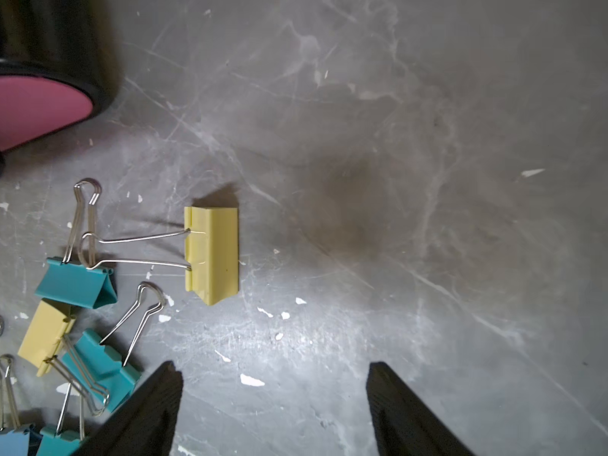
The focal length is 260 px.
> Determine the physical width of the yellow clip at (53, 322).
2.8 centimeters
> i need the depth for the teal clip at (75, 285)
17.7 centimeters
